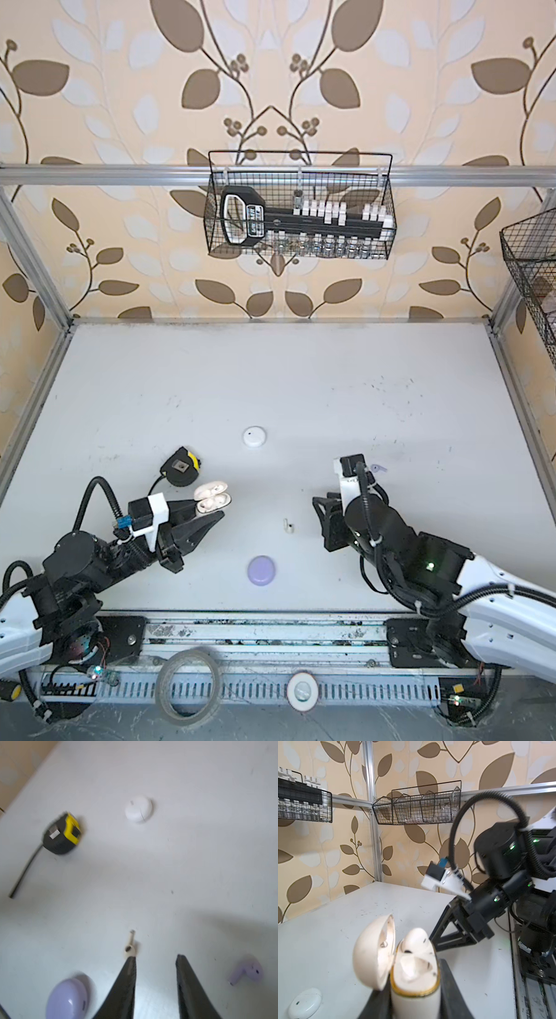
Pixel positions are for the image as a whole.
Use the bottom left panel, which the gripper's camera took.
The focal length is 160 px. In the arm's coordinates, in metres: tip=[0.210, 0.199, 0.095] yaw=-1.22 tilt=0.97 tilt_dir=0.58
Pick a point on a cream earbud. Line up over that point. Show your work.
Cream earbud: pixel (130, 948)
Spot straight below the gripper: (180, 962)
Error right in the image ~ -0.063 m
Error up in the image ~ 0.014 m
Image right, in the arm's axes = (cos(yaw), sin(yaw)) = (cos(-1.22), sin(-1.22)) = (0.344, -0.939)
Image up, in the arm's axes = (-sin(yaw), cos(yaw)) = (0.939, 0.344)
Move = error right * image right + error up * image up = -0.063 * (0.344, -0.939) + 0.014 * (0.939, 0.344) = (-0.009, 0.064) m
New position = tip + move = (0.210, 0.199) + (-0.009, 0.064) = (0.201, 0.263) m
Distance to move = sqrt((-0.009)**2 + 0.064**2) = 0.065 m
Lined up before the move (within 0.02 m)? 0.065 >= 0.02, so no
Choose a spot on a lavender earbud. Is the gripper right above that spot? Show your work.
Lavender earbud: pixel (248, 971)
Spot straight below the gripper: (180, 962)
Error right in the image ~ 0.064 m
Error up in the image ~ -0.006 m
Image right, in the arm's axes = (cos(yaw), sin(yaw)) = (cos(-1.22), sin(-1.22)) = (0.344, -0.939)
Image up, in the arm's axes = (-sin(yaw), cos(yaw)) = (0.939, 0.344)
Move = error right * image right + error up * image up = 0.064 * (0.344, -0.939) + (-0.006) * (0.939, 0.344) = (0.016, -0.062) m
New position = tip + move = (0.210, 0.199) + (0.016, -0.062) = (0.226, 0.137) m
Distance to move = sqrt(0.016**2 + (-0.062)**2) = 0.064 m
Lined up (within 0.02 m)? 0.064 >= 0.02, so no
